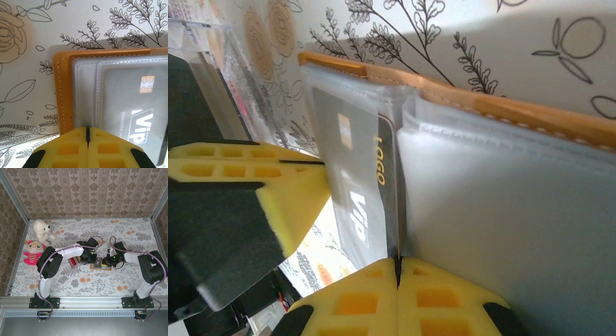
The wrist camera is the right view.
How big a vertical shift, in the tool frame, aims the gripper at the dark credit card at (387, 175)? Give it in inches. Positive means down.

-1.3

